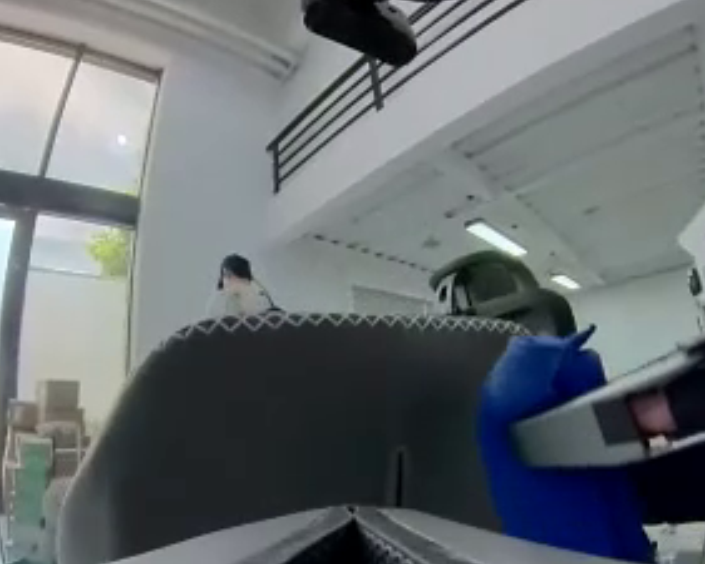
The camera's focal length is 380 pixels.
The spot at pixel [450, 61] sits 2.411m from the camera.
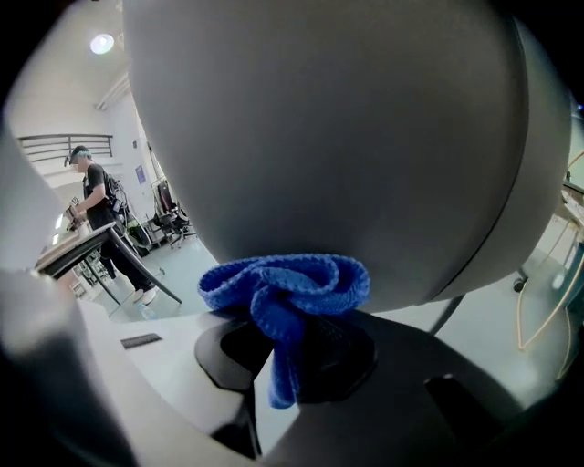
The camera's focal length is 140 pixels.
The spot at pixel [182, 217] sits 2.164m from the camera.
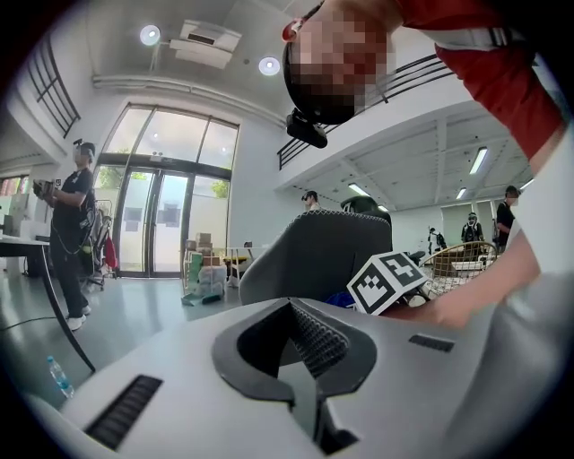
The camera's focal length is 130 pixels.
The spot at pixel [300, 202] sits 4.331m from the camera.
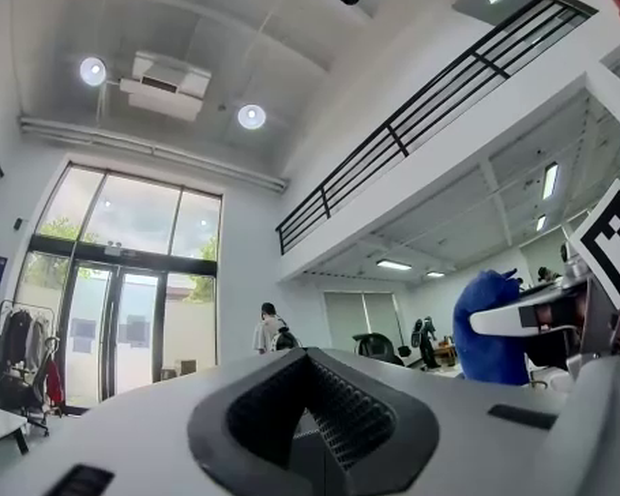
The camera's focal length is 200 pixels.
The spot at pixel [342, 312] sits 4.821m from the camera.
